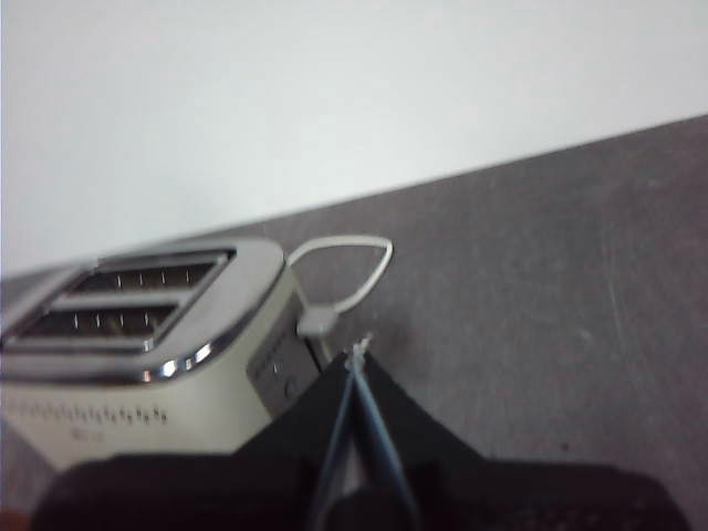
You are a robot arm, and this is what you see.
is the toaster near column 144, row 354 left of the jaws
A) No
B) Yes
B
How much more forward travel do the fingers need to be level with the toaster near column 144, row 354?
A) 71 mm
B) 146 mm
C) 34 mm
B
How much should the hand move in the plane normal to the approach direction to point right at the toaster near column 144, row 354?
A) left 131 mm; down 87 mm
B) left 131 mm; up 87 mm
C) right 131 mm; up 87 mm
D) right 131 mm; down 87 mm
A
